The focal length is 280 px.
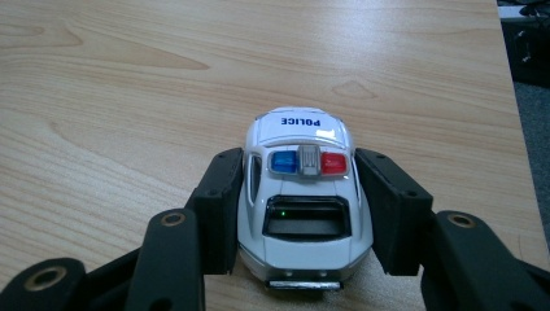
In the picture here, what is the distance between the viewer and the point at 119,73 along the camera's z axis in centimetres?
14.0

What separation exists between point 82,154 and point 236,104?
6.9 centimetres

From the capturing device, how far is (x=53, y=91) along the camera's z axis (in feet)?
0.44

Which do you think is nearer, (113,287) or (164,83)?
(113,287)

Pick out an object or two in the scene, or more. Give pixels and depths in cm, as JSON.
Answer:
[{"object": "light wooden table", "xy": [130, 97], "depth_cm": 13.3}]

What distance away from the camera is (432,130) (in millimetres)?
126

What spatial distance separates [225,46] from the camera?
15.0cm

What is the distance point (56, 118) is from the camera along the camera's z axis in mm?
127

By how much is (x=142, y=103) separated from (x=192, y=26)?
0.06 metres

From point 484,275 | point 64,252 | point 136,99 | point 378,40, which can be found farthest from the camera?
point 378,40

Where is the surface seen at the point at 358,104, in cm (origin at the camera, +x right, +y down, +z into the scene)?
(4.0, -2.4, 13.3)

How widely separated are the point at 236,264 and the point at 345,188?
0.05 m

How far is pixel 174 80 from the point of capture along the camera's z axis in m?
0.14

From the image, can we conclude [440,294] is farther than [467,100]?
No

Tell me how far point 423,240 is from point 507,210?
0.07 meters

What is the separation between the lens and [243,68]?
0.14m

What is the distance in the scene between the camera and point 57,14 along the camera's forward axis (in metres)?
0.16

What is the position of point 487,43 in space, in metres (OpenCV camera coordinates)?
(0.117, -0.062, 0.154)
